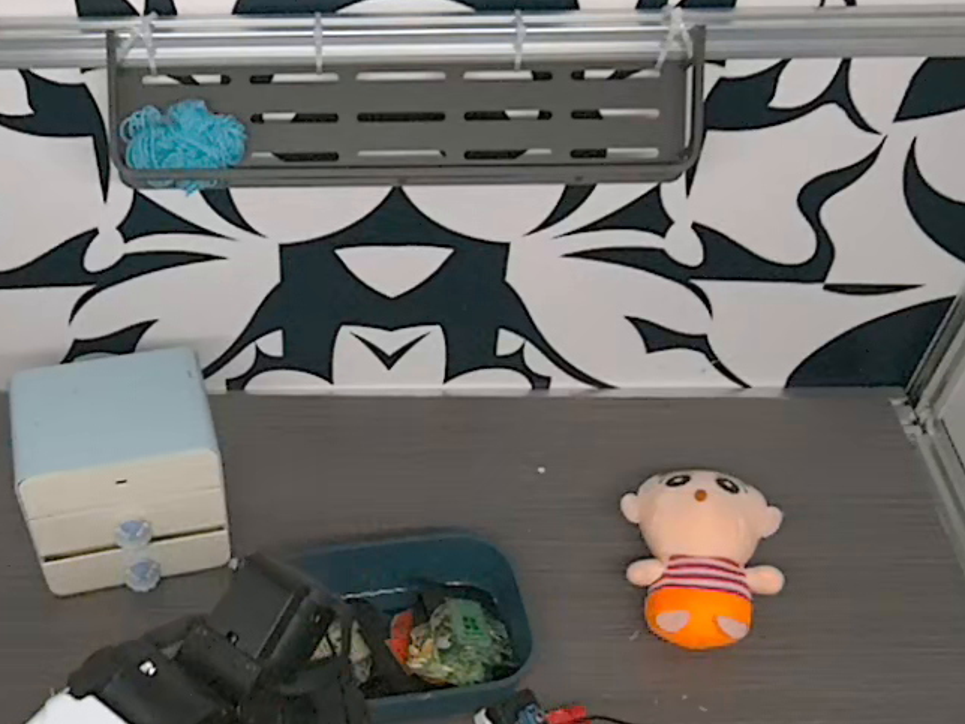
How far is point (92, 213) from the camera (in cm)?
109.2
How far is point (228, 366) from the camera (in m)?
1.24
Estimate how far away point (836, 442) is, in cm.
121.9
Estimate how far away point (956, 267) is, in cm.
114.1
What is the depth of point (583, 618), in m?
1.04
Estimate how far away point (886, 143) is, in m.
1.04
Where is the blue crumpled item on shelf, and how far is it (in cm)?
(185, 138), 92.0 cm
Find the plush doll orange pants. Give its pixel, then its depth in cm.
(706, 528), 102.3 cm
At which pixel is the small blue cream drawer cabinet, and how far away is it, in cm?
(114, 456), 96.7 cm
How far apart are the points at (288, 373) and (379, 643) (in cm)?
38.4
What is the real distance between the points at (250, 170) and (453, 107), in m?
0.18
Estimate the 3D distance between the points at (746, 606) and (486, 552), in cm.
23.3
